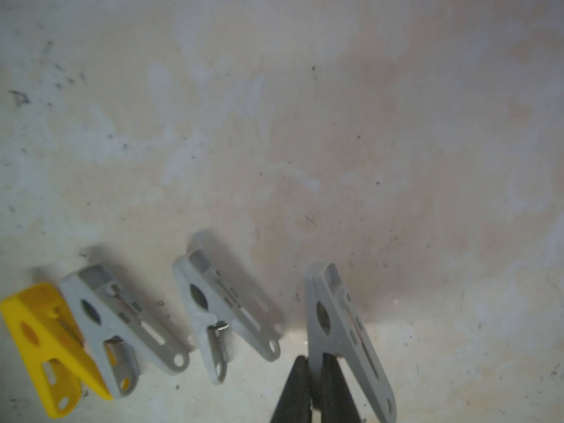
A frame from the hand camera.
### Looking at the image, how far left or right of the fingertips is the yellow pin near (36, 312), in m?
left by 0.110 meters

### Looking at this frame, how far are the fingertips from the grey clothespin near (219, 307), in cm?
4.3 centimeters

